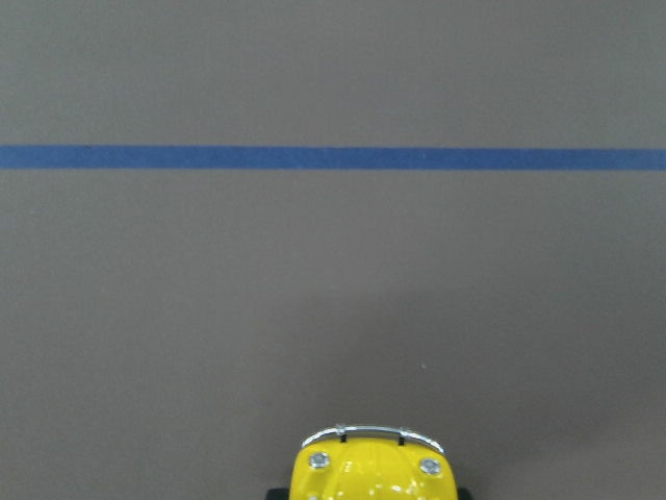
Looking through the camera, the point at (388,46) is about 21.4 centimetres away.
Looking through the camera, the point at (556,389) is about 17.8 centimetres away.
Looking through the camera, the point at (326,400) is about 17.0 centimetres away.
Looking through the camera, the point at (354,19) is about 21.7 centimetres away.
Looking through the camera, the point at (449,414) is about 17.2 centimetres away.
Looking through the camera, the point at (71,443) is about 16.0 centimetres away.
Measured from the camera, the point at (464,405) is 17.4 centimetres away.
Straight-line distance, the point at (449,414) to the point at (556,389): 4.2 centimetres.
